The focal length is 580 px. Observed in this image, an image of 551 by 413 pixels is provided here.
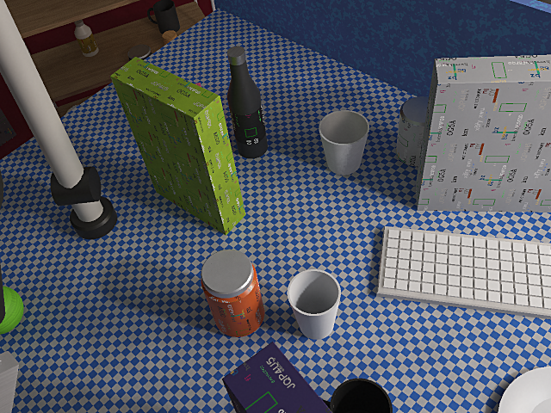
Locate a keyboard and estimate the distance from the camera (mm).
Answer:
(485, 274), 901 mm

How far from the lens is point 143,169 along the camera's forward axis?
113.1cm

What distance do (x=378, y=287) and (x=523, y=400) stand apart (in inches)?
9.70

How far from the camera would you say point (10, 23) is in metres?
0.742

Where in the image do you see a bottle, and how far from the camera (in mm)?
[245,107], 1018 mm

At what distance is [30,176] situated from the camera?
3.770 ft

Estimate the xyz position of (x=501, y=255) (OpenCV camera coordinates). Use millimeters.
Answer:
(351, 77, 918)

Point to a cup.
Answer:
(343, 132)

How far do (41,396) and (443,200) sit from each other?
0.713m

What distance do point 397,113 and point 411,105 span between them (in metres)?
0.149

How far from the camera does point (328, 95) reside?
121.4cm

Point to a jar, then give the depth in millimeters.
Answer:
[232,292], 786 millimeters

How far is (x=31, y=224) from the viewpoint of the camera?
1069mm

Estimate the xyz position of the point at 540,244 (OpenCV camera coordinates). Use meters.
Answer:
(0.414, 0.060, 0.928)

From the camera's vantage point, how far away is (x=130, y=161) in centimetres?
114.9

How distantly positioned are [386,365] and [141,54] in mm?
1538

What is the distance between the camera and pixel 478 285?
2.921 ft

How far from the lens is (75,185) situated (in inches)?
37.11
